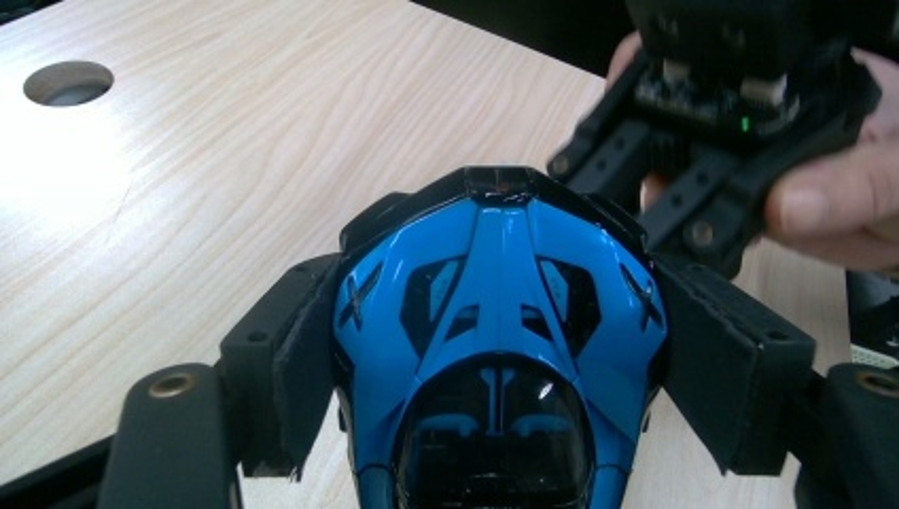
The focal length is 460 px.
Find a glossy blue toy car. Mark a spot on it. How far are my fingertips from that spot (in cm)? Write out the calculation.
Where the fingertips would meet: at (489, 285), depth ≈ 11.4 cm
Glossy blue toy car: at (501, 331), depth ≈ 7.5 cm
Ahead = object depth − fingertip depth = 7.5 − 11.4 = -3.9 cm
Right of the fingertips ≈ -0.1 cm
Down from the fingertips ≈ 0.5 cm
Distance = √(ahead² + right² + down²) = √((-3.9)² + (-0.1)² + 0.5²) = 3.9 cm
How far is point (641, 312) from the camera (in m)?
0.08
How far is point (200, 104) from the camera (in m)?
0.31
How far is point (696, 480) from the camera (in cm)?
21.5
